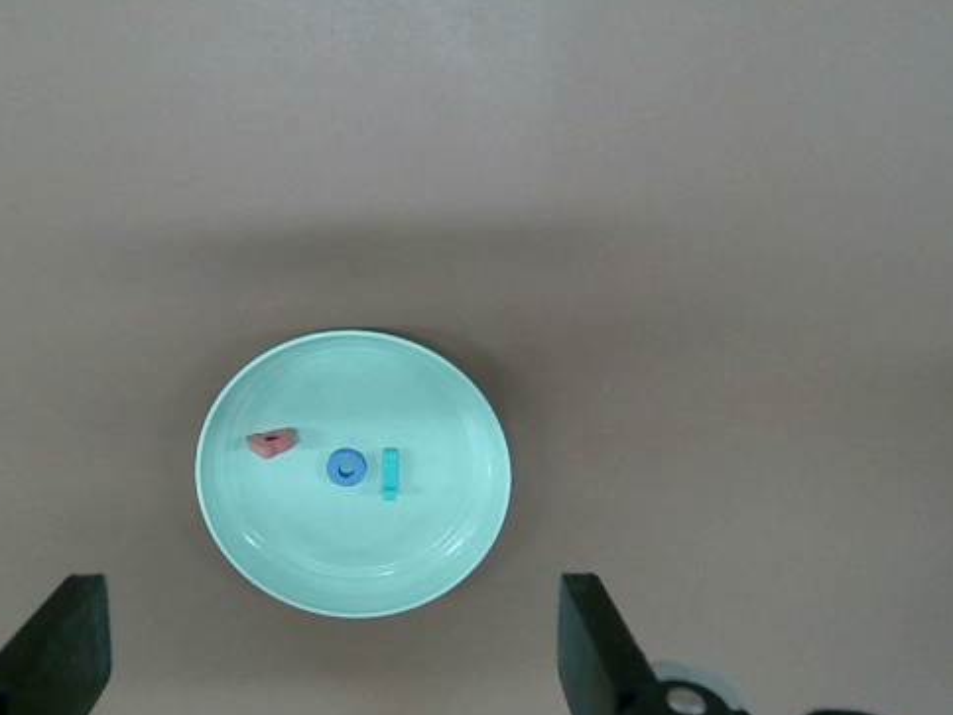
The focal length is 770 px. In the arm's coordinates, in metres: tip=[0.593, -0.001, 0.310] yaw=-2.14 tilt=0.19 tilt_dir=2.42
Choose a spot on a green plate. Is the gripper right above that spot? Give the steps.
Green plate: at (239, 511)
Where the gripper would land: (380, 262)
Error right in the image ≈ -0.096 m
Error up in the image ≈ -0.160 m
Image right, in the arm's axes = (cos(yaw), sin(yaw)) = (cos(-2.14), sin(-2.14)) = (-0.539, -0.842)
Image up, in the arm's axes = (-sin(yaw), cos(yaw)) = (0.842, -0.539)
Move = error right · image right + error up · image up = -0.096 · (-0.539, -0.842) + (-0.160) · (0.842, -0.539) = (-0.083, 0.167) m
New position = tip + move = (0.593, -0.001) + (-0.083, 0.167) = (0.510, 0.166) m
Distance to move = √((-0.083)² + 0.167²) = 0.186 m
Lined up (within 0.02 m)? 0.186 ≥ 0.02, so no
